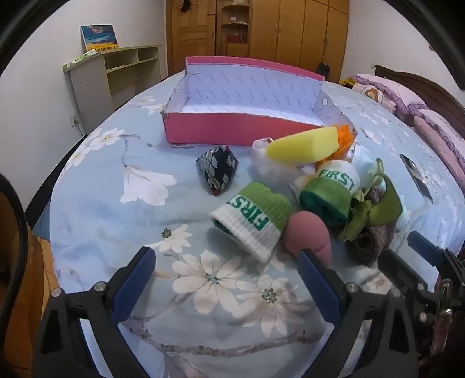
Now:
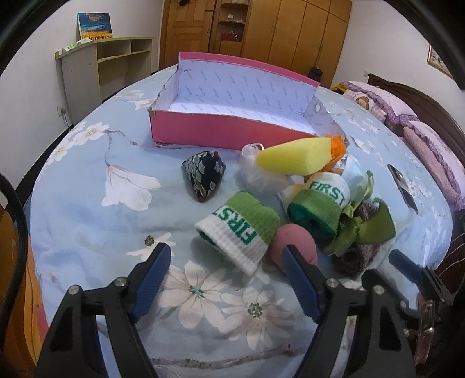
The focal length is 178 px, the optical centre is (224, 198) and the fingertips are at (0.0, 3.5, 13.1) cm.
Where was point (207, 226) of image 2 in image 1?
[221, 214]
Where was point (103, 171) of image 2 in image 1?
[120, 171]
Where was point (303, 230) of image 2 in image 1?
[315, 217]
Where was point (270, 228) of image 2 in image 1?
[282, 214]
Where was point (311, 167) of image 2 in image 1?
[318, 153]
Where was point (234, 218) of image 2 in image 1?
[247, 206]
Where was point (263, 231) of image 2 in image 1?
[275, 217]
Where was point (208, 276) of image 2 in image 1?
[224, 264]
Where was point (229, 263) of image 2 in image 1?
[244, 252]
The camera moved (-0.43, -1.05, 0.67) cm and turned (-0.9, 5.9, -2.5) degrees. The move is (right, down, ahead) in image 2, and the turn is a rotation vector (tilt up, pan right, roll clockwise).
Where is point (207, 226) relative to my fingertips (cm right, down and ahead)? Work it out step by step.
Match in image 1: (221, 214)
Lens distortion: small
Corrected for the turn = (221, 214) rotated by (0.9, -5.9, 2.5) degrees = (202, 211)
Shift in y = 211 − 226 = -15 px
Pixels from centre = 211 − 198 = 13 px
Depth = (focal length × move down − pixels from centre × move ahead) ÷ shift = (178 × (-1.05) − 13 × 0.67) ÷ (-15) = (-186.9 − 8.71) ÷ (-15) = -195.61 ÷ (-15) = 13.0 cm
Right of the camera = (x − centre x) × depth ÷ focal length = (207 − 224) × 13.0 ÷ 178 = -1.2 cm
Down from the camera = (y − centre y) × depth ÷ focal length = (226 − 198) × 13.0 ÷ 178 = 2.0 cm
Offset = (right, down, depth) − fingertips = (-1.2, 2.0, 13.0) − (0.0, 3.5, 13.1) = (-1.2, -1.5, -0.1) cm
Is that point where the fingertips would close? maybe
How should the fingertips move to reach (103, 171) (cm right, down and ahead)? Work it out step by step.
Match in image 1: (120, 171)
Lens distortion: large, but it mostly cancels out here
Corrected for the turn = (120, 171) rotated by (0.9, -5.9, 2.5) degrees = (95, 161)
Shift in y = 161 − 171 = -10 px
Pixels from centre = 161 − 198 = -37 px
Depth = (focal length × move down − pixels from centre × move ahead) ÷ shift = (178 × (-1.05) − (-37) × 0.67) ÷ (-10) = (-186.9 − (-24.79)) ÷ (-10) = -162.11 ÷ (-10) = 16.2 cm
Right of the camera ≈ -13.5 cm
Down from the camera ≈ -3.1 cm
Offset = (right, down, depth) − fingertips = (-13.5, -3.1, 16.2) − (0.0, 3.5, 13.1) = (-13.5, -6.6, 3.1) cm
Is that point where the fingertips would close? no
